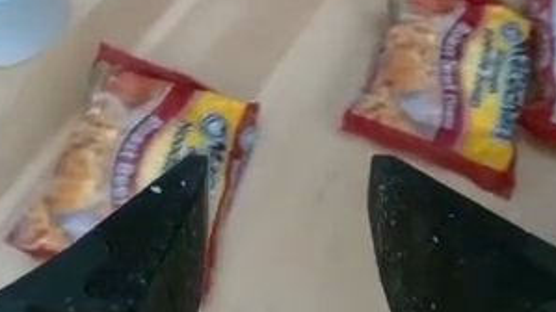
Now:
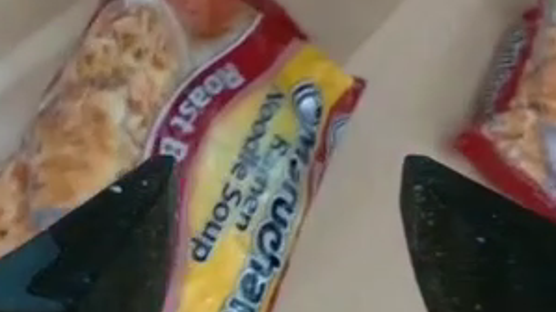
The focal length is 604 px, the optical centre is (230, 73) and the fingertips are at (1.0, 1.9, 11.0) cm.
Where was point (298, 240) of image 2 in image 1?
[227, 207]
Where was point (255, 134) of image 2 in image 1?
[174, 149]
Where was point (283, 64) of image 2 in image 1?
[190, 107]
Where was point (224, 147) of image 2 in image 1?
[155, 161]
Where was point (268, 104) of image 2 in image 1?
[181, 131]
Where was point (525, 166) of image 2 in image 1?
[398, 125]
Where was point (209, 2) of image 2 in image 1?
[137, 86]
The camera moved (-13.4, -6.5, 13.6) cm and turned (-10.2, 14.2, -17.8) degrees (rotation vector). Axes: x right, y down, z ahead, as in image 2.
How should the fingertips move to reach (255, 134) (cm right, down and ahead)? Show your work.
Same point in image 1: (174, 149)
Lens distortion: small
Corrected for the turn = (174, 149) rotated by (10.2, -14.2, 17.8) degrees = (14, -3)
Shift in x = 14 − 255 = -241 px
Pixels from centre = 14 − 230 = -216 px
Depth = (focal length × move right − pixels from centre × move ahead) / shift = (604 × (-13.4) − (-216) × 13.6) / (-241) = (-8093.6 − (-2937.6)) / (-241) = -5156 / (-241) = 21.4 cm
Right of the camera = (x − centre x) × depth / focal length = (255 − 230) × 21.4 / 604 = 0.9 cm
Down from the camera = (y − centre y) × depth / focal length = (134 − 73) × 21.4 / 604 = 2.2 cm
From the fingertips = (right, down, depth) − fingertips = (0.9, 2.2, 21.4) − (1.0, 1.9, 11.0) = (-0.1, 0.3, 10.4) cm
Would the fingertips close on that exact spot? no
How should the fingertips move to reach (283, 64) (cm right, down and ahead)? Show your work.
Same point in image 1: (190, 107)
Lens distortion: small
Corrected for the turn = (190, 107) rotated by (10.2, -14.2, 17.8) degrees = (43, -40)
Shift in x = 43 − 283 = -240 px
Pixels from centre = 43 − 230 = -187 px
Depth = (focal length × move right − pixels from centre × move ahead) / shift = (604 × (-13.4) − (-187) × 13.6) / (-240) = (-8093.6 − (-2543.2)) / (-240) = -5550.4 / (-240) = 23.1 cm
Right of the camera = (x − centre x) × depth / focal length = (283 − 230) × 23.1 / 604 = 2.0 cm
Down from the camera = (y − centre y) × depth / focal length = (64 − 73) × 23.1 / 604 = -0.3 cm
From the fingertips = (right, down, depth) − fingertips = (2.0, -0.3, 23.1) − (1.0, 1.9, 11.0) = (1.0, -2.2, 12.1) cm
Would the fingertips close on that exact spot? no
